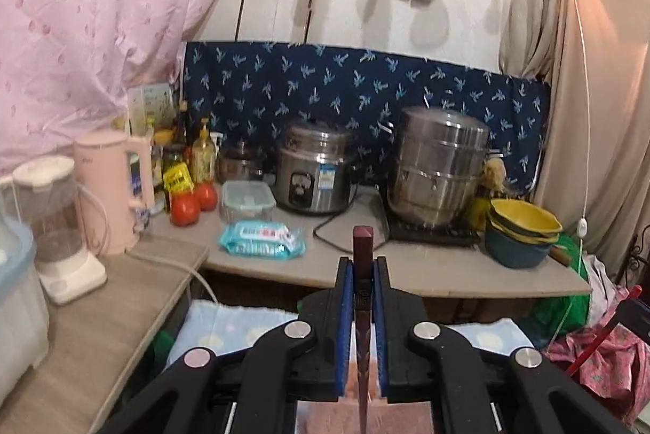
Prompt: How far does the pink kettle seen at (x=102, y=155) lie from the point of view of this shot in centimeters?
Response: about 48.5 cm

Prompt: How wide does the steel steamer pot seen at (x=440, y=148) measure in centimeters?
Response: about 26.1 cm

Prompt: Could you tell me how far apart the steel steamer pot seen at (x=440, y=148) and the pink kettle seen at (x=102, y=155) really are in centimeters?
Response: about 80.0 cm

